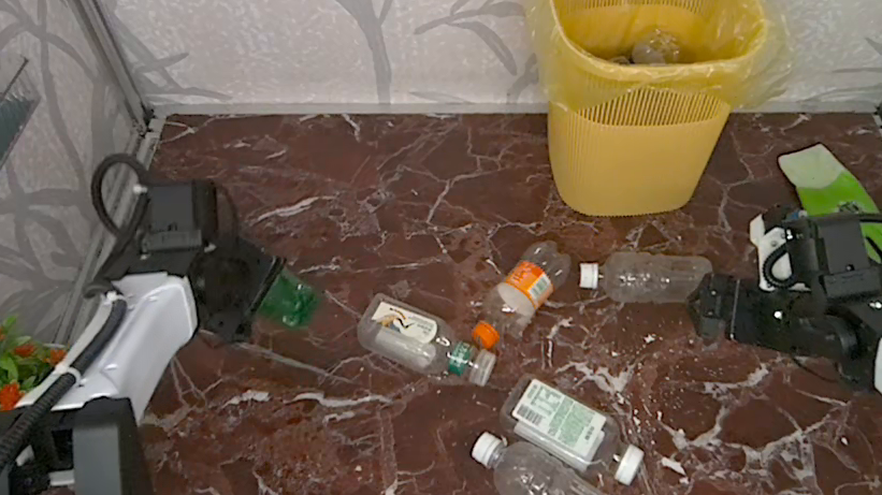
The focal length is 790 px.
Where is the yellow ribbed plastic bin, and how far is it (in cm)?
(654, 45), 108.1 cm
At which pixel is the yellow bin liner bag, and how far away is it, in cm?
(611, 12), 109.7 cm
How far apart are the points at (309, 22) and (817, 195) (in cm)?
77.5
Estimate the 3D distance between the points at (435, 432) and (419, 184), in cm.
37.6
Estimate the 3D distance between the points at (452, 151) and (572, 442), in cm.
49.5
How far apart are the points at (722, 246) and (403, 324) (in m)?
0.455
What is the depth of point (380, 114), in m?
1.255
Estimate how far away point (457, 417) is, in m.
0.925
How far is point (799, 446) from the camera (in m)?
0.903
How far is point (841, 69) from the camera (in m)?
1.234
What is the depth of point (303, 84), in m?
1.255
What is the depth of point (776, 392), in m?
0.943
